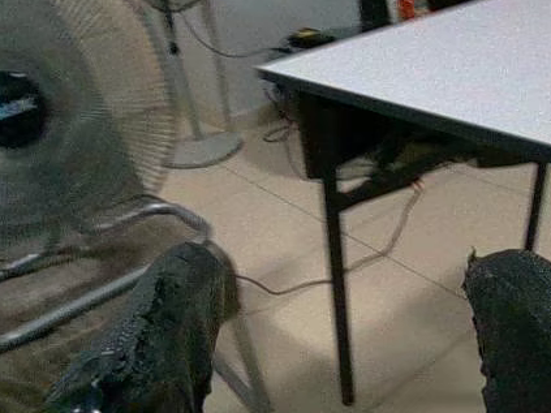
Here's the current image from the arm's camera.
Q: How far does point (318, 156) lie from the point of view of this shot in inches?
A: about 28.7 inches
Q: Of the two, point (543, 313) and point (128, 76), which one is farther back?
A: point (128, 76)
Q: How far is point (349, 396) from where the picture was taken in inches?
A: about 37.1 inches
